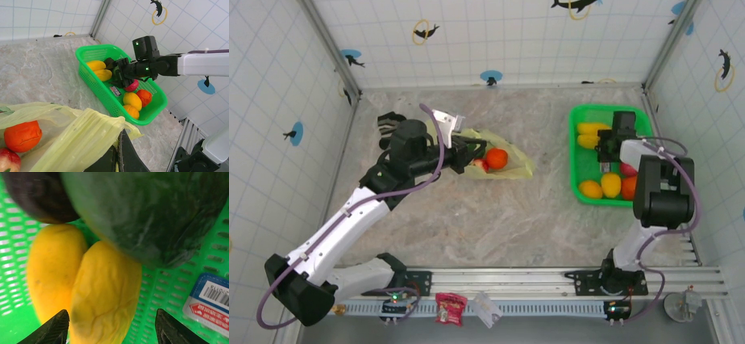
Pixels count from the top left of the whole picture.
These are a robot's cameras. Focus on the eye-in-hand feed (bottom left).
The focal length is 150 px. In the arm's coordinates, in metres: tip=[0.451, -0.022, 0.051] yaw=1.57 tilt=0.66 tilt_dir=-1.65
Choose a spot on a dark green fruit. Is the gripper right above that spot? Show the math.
Dark green fruit: pixel (149, 213)
Where the gripper would land: (112, 317)
Error right in the picture ≈ 0.023 m
Error up in the picture ≈ 0.065 m
Picture right, in the arm's axes = (cos(yaw), sin(yaw)) = (cos(1.57), sin(1.57)) = (0.001, 1.000)
Picture up, in the arm's axes = (-sin(yaw), cos(yaw)) = (-1.000, 0.001)
Move = error right * picture right + error up * picture up = 0.023 * (0.001, 1.000) + 0.065 * (-1.000, 0.001) = (-0.065, 0.023) m
Target = tip + move = (0.451, -0.022) + (-0.065, 0.023) = (0.386, 0.001) m
Distance to move = sqrt((-0.065)^2 + 0.023^2) = 0.069 m
Lined up (within 0.02 m)? 0.069 >= 0.02, so no
